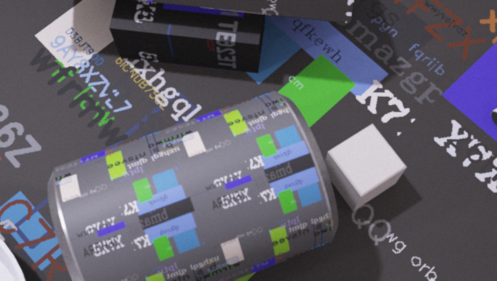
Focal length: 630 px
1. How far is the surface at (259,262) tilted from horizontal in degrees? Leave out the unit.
76
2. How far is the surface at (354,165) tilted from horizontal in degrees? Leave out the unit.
0
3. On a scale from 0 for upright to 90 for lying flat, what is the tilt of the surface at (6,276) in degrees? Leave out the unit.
90
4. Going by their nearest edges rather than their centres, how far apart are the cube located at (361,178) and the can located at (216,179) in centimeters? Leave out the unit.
1.4
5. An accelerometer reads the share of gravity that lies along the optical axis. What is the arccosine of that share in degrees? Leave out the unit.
22
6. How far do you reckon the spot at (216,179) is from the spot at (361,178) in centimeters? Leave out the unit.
8.2
